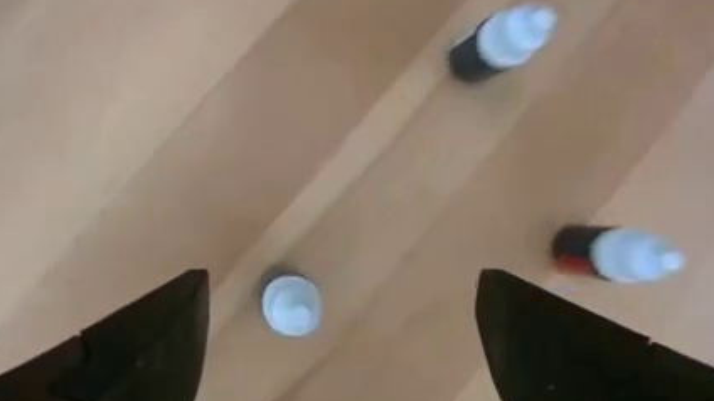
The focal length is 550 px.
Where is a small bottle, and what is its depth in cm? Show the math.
Location: (511, 36)
Endpoints: (455, 75), (553, 9)
Span in the image = √((553 − 455)² + (75 − 9)²) = 118 px
Actual span ≈ 4.0 cm
Distance from the camera = focal length × actual span ÷ span in the image = 550 × 4.0 ÷ 118 = 18.6 cm
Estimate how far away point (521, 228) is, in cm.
21.3
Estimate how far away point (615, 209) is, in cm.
21.9
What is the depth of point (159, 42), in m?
0.196
